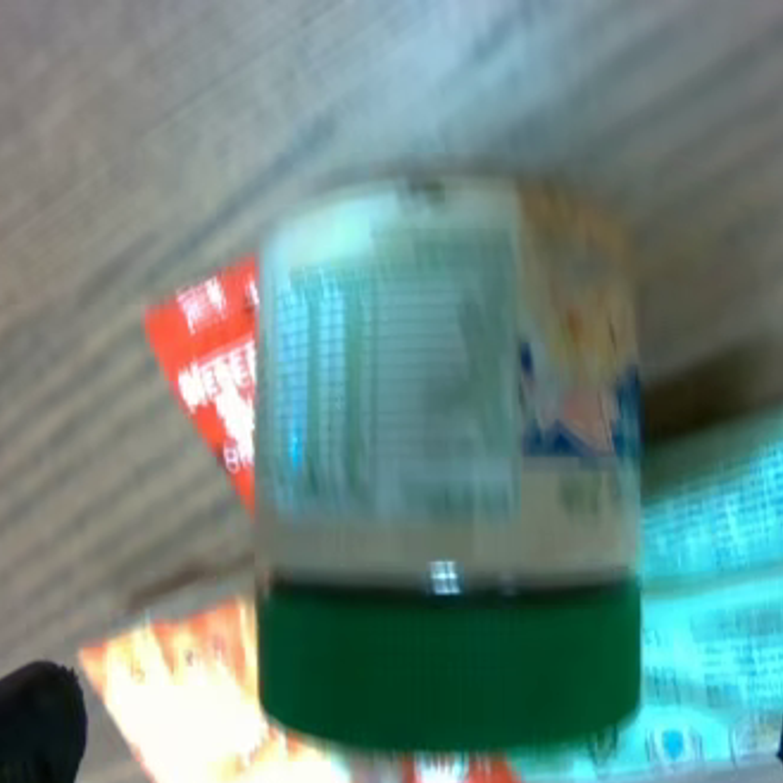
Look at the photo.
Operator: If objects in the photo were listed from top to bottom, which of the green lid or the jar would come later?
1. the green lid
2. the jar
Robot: 1.
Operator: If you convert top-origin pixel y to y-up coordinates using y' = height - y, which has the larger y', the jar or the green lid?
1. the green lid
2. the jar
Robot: 2.
